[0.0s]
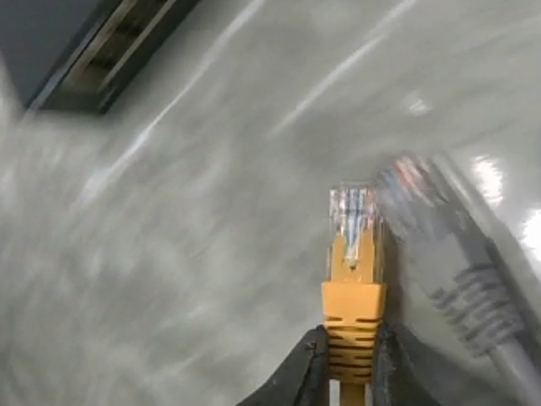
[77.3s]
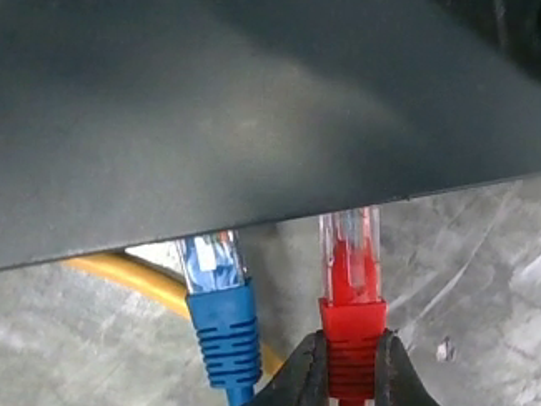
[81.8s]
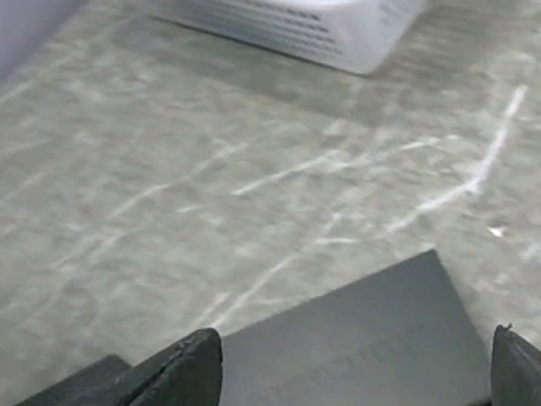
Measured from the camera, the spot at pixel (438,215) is 0.43 m away.
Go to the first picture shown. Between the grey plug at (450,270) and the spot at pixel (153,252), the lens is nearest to the grey plug at (450,270).
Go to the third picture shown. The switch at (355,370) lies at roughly 0.36 m from the camera.
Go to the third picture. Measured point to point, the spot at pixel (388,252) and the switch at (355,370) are 0.10 m apart.
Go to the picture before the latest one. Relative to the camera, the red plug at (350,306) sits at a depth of 0.14 m.
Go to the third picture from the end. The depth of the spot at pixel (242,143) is 0.18 m.
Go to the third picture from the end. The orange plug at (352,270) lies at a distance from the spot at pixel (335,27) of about 0.06 m.
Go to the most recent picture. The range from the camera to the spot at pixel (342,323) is 0.38 m.
